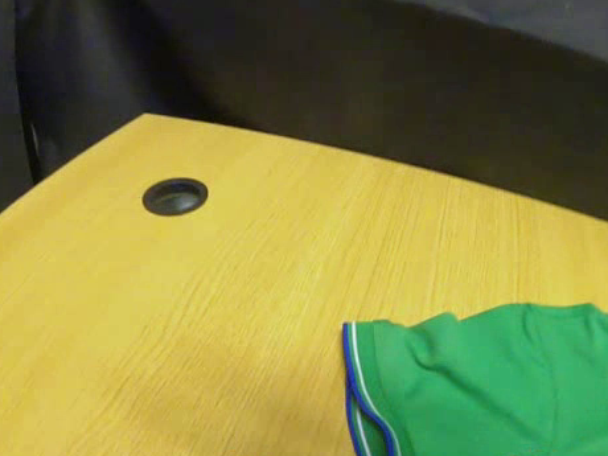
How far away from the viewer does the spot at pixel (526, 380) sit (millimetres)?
Approximately 231mm.
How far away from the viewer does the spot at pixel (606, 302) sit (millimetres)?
Approximately 281mm.
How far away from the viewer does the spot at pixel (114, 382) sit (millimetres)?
Approximately 239mm.
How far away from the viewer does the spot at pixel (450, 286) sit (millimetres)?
Approximately 302mm.
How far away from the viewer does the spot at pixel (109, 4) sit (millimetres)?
Approximately 351mm.
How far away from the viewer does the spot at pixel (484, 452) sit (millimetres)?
Approximately 194mm.
